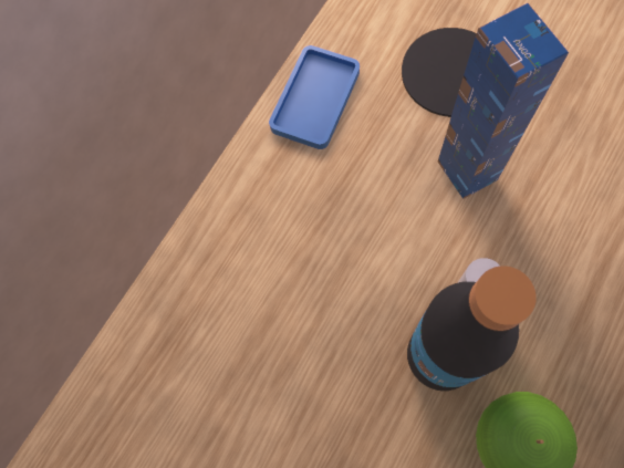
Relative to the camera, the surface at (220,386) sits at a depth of 20.8 inches.
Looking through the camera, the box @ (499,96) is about 16.1 inches away.
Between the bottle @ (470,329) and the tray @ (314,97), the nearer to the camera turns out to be the bottle.
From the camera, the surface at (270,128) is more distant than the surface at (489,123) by 6.3 inches.
